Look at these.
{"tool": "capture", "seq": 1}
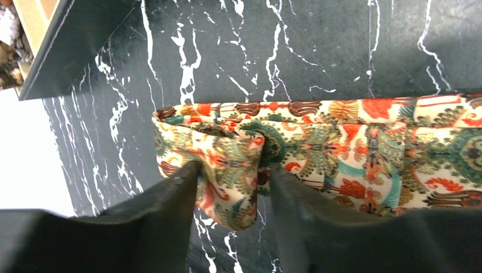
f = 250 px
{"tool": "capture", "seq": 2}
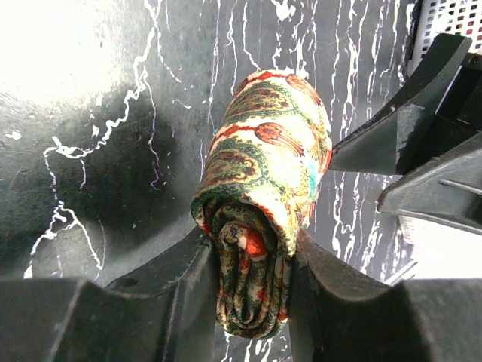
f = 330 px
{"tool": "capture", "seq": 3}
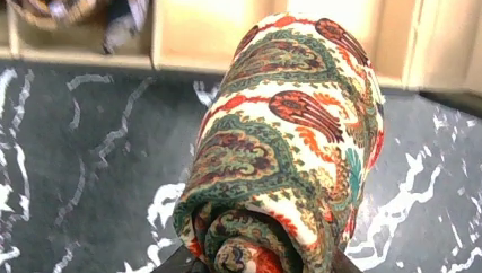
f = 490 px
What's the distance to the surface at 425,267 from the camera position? About 31.3cm
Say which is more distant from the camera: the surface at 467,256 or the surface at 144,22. The surface at 467,256
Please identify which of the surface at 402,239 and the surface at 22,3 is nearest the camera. The surface at 22,3
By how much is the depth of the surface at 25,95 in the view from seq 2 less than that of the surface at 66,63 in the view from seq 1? 12.1cm
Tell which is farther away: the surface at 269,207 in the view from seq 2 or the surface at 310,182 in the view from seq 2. The surface at 310,182 in the view from seq 2
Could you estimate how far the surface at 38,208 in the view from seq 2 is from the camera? About 14.5cm
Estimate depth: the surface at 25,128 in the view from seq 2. About 13.6cm
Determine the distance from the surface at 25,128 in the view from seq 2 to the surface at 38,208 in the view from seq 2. About 3.5cm
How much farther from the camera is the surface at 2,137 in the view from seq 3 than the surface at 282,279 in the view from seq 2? 19.5cm
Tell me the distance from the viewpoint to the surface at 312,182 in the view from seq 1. About 12.3cm
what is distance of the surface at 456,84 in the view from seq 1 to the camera About 9.1cm
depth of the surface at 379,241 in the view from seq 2 About 49.7cm
